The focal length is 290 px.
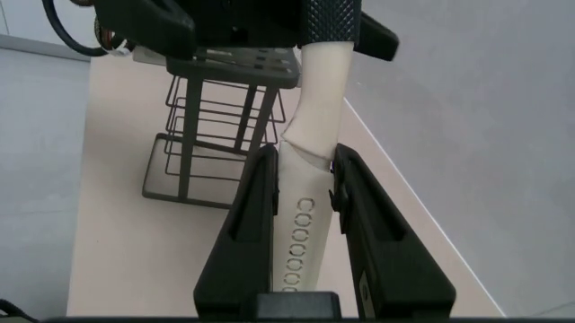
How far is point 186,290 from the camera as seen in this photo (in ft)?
0.981

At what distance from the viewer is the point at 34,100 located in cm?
132.2

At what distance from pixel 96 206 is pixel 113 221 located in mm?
27

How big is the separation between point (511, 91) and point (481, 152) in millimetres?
106

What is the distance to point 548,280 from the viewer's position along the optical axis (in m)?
0.423

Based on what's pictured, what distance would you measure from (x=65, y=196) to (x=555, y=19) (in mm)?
1389

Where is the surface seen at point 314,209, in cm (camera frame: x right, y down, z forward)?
(1.2, 1.9, 11.8)

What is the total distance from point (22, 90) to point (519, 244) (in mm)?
1863

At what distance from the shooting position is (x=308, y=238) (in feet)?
0.403

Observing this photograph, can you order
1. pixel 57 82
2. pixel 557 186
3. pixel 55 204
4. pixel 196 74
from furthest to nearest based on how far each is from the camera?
1. pixel 57 82
2. pixel 55 204
3. pixel 557 186
4. pixel 196 74

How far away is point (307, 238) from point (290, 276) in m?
0.021

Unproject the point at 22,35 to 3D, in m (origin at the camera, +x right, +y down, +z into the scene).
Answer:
(-1.334, -0.639, 1.483)

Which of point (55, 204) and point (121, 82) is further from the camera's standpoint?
point (55, 204)

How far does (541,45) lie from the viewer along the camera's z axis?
414mm

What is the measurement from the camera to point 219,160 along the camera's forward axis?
0.427m

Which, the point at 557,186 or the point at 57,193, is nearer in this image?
the point at 557,186

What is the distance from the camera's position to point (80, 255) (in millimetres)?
289

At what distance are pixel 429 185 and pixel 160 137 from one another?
50.8cm

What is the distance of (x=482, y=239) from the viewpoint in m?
0.497

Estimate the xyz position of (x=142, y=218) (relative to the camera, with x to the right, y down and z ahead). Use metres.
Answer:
(-0.163, 0.065, 0.333)

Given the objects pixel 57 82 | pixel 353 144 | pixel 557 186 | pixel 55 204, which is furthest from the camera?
pixel 57 82

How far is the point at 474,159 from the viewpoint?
509 millimetres

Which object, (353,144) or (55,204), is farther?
(55,204)
